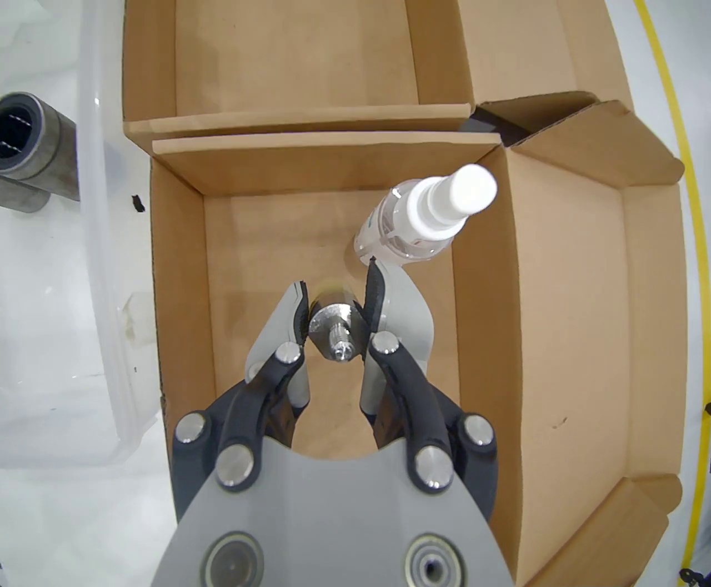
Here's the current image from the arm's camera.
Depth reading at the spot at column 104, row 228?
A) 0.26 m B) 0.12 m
B
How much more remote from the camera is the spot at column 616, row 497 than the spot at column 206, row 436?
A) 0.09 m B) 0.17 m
B
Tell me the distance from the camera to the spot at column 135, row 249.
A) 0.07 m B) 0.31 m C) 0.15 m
C
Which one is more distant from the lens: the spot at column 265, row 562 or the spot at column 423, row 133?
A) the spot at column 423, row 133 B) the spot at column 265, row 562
A
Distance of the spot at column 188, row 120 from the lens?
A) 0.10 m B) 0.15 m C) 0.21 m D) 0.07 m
B
